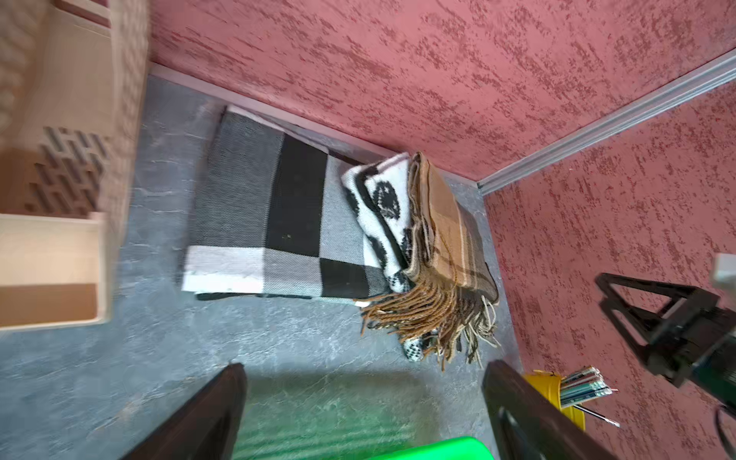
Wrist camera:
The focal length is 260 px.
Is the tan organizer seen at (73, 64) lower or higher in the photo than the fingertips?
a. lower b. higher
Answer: b
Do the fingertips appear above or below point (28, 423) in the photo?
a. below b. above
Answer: b
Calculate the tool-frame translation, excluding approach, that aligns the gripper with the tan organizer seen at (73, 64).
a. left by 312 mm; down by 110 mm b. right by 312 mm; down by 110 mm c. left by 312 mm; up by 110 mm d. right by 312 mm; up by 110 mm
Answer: c
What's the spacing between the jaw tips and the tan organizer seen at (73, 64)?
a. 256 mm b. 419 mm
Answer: b
